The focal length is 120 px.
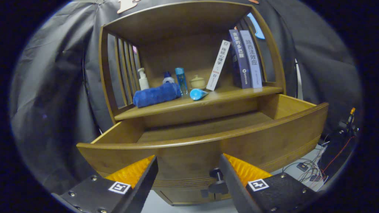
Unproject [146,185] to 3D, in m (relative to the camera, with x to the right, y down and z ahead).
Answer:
(-0.039, 0.082, 0.082)

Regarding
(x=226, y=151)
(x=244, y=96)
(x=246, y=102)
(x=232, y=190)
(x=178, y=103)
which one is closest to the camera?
(x=232, y=190)

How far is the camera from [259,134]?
0.436 feet

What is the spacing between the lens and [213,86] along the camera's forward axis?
0.486 meters

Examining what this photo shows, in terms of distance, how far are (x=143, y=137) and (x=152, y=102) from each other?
15.0 cm

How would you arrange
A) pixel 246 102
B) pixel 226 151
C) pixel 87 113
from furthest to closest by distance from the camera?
1. pixel 87 113
2. pixel 246 102
3. pixel 226 151

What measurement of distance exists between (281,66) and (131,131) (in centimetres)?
53.5

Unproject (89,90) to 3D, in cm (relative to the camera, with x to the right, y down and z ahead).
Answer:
(-63.6, -12.6, 56.5)

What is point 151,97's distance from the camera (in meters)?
0.391

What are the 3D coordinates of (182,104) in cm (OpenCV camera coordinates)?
(-1.8, -0.5, 30.5)

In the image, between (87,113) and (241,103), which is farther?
(87,113)

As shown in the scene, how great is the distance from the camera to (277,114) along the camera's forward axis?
0.316 m

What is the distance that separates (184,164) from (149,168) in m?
0.056

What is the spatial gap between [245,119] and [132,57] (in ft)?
1.949

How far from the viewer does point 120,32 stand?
348 millimetres

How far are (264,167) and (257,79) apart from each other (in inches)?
13.10

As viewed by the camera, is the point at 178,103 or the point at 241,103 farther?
the point at 241,103

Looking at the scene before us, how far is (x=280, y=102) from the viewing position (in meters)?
0.295

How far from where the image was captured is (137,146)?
0.142 metres

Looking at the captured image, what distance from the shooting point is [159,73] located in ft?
2.064

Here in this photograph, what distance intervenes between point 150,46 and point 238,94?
575mm

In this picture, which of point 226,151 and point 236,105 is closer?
point 226,151

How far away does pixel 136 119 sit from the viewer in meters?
0.408
